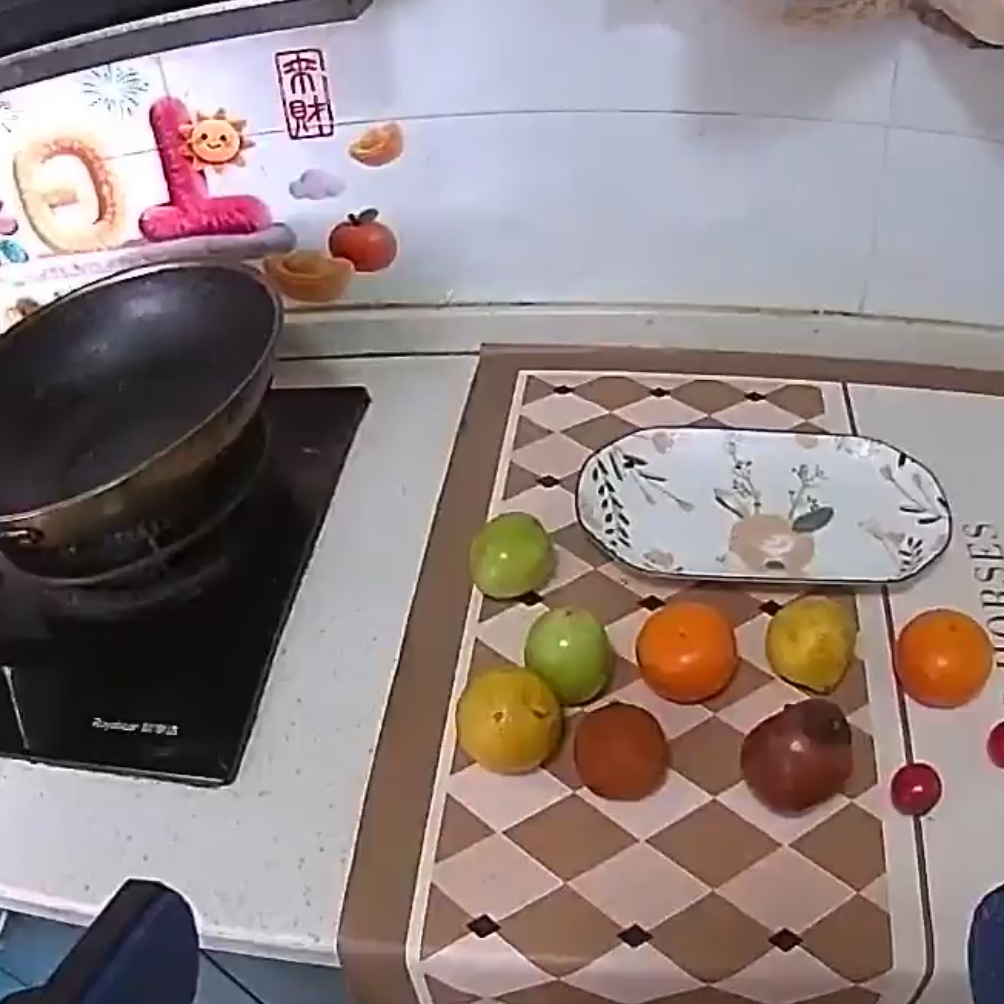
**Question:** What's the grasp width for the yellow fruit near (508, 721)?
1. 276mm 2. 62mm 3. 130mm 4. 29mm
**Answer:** 2.

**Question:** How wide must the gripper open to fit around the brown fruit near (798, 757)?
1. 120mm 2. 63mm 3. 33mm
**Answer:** 2.

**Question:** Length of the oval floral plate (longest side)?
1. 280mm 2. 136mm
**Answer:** 1.

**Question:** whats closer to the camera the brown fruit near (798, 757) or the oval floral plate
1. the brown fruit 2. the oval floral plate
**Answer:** 1.

